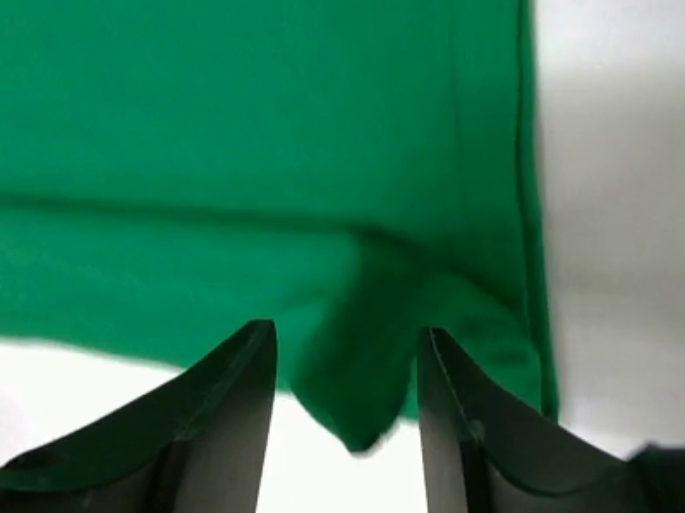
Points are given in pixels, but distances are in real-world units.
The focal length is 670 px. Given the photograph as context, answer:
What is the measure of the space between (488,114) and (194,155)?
0.093 metres

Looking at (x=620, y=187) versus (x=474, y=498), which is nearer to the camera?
(x=474, y=498)

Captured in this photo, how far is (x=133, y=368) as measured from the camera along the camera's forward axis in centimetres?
30.0

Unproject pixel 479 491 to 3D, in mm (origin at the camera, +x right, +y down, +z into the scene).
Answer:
(14, 24, 68)

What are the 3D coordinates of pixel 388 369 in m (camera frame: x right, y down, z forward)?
(0.013, 0.031, 0.185)

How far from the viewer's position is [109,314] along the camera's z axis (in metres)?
0.281

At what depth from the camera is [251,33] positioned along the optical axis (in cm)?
17.3

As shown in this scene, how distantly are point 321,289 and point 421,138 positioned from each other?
2.66 inches

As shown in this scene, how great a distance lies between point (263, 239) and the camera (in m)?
0.216

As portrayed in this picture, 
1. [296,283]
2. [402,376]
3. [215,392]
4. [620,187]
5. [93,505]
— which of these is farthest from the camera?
[296,283]

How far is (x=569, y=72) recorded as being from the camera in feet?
0.473

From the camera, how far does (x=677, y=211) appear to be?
0.151 m

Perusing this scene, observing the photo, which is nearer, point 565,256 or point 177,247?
point 565,256

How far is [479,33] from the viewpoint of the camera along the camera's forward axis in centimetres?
14.8

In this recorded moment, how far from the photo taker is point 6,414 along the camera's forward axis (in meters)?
0.395

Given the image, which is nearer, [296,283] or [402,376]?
[402,376]

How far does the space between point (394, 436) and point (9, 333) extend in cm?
20.0

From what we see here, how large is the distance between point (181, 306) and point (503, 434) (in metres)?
0.190

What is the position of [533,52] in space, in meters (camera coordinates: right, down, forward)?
(0.042, -0.045, 0.146)

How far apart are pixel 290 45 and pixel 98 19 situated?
6.1 centimetres

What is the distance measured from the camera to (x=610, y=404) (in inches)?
7.61

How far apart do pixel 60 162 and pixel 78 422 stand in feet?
0.582

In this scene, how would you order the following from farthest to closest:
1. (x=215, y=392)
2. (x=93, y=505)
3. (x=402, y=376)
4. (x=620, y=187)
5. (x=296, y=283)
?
(x=296, y=283) > (x=402, y=376) > (x=620, y=187) > (x=215, y=392) > (x=93, y=505)
